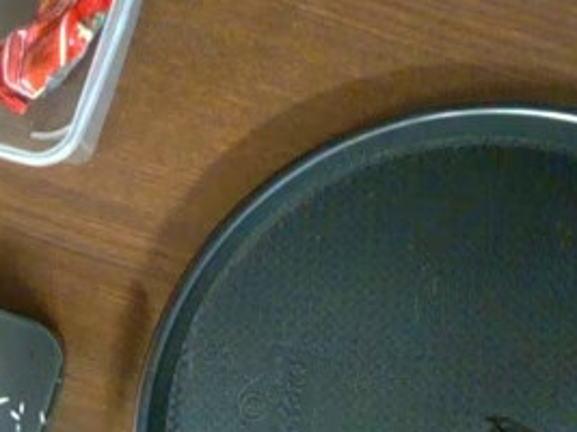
Operator: Tell me how far into the scene pixel (24, 11) sits, measured from the camera. Roughly is fine.
Robot: 15 in, roughly.
Operator: Estimate how far from the lens pixel (342, 370) is. Roughly is fine.
Robot: 15 in, roughly.
Operator: From where this photo was taken, how far away is pixel (158, 314)? Roughly is fine.
Robot: The depth is 15 in.
Operator: Say whether pixel (35, 255) is located less than 6.9 in from the camera that shot this.
Robot: No.
Operator: I want to know how far pixel (336, 275) is from the camera. Roughly is fine.
Robot: That's 15 in.
Operator: From where this photo was taken, how far away is pixel (81, 277)? Roughly is fine.
Robot: It's about 15 in away.
Operator: What's the spatial distance between pixel (24, 11) and pixel (342, 370)? Roughly is fine.
Robot: Looks like 11 in.
